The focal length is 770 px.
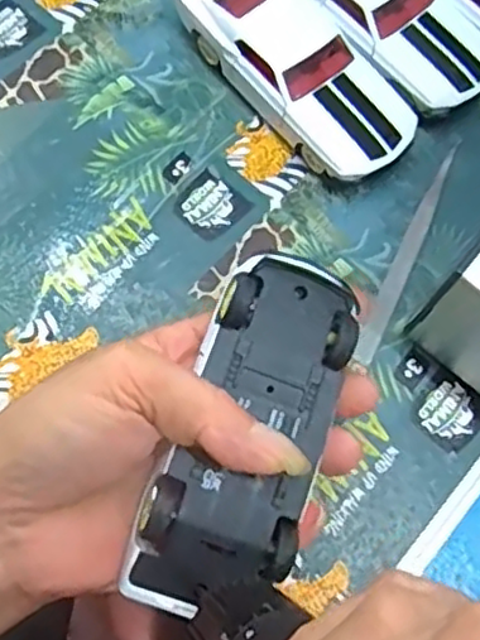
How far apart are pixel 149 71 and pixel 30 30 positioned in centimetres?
6.4

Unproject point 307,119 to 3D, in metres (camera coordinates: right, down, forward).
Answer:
(0.031, -0.092, 0.347)

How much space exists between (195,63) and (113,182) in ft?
0.245

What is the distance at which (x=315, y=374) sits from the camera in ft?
0.920

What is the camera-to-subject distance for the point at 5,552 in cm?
25.5

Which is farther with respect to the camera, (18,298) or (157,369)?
(18,298)

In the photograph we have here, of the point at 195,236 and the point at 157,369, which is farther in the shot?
the point at 195,236

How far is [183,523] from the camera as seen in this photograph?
266 mm

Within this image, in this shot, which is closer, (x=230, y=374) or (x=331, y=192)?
(x=230, y=374)

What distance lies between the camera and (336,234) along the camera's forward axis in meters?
0.356

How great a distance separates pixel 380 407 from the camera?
33.2 centimetres

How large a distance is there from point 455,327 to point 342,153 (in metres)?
0.092

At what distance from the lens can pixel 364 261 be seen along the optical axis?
35.2 cm

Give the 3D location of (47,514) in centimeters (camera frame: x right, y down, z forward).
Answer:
(-6.1, 6.2, 25.4)

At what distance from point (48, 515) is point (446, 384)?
0.577ft

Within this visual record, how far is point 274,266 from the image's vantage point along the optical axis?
0.287 meters

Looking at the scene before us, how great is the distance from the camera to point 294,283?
11.32 inches

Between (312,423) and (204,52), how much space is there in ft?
0.646

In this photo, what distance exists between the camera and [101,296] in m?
0.342

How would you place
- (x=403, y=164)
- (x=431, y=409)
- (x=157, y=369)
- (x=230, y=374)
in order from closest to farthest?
(x=157, y=369)
(x=230, y=374)
(x=431, y=409)
(x=403, y=164)

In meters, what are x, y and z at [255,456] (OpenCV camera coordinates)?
(0.005, 0.044, 0.254)

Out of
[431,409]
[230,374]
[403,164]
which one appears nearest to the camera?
[230,374]
